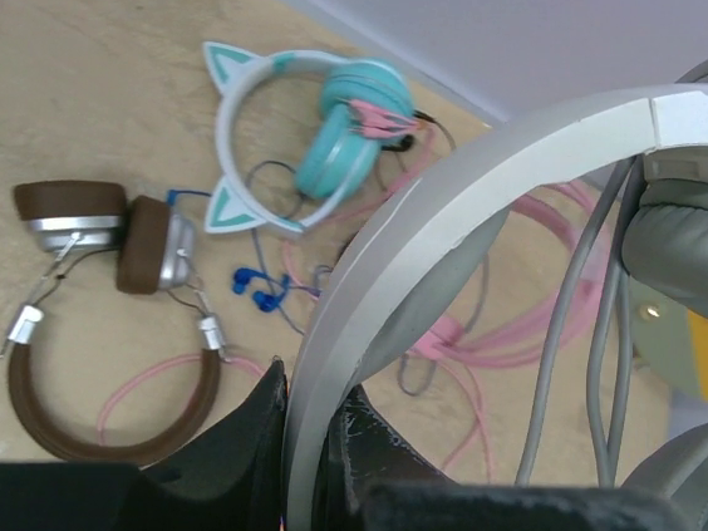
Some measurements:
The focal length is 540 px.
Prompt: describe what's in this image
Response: A gripper is at a grey-white headset close to the camera, with several other headphones, earbuds and tangled cables lying on a tan surface.

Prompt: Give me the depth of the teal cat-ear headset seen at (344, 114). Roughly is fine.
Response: Around 0.47 m

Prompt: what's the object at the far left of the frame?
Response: Brown over-ear headphones

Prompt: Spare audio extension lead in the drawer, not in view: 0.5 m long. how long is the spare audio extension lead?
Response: The spare audio extension lead is 0.5 m long.

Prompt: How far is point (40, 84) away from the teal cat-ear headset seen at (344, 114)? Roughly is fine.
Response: Around 0.24 m

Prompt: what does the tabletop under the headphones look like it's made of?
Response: Possibly wood or laminate, tan

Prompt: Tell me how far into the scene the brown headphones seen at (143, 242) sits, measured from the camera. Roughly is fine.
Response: Around 0.38 m

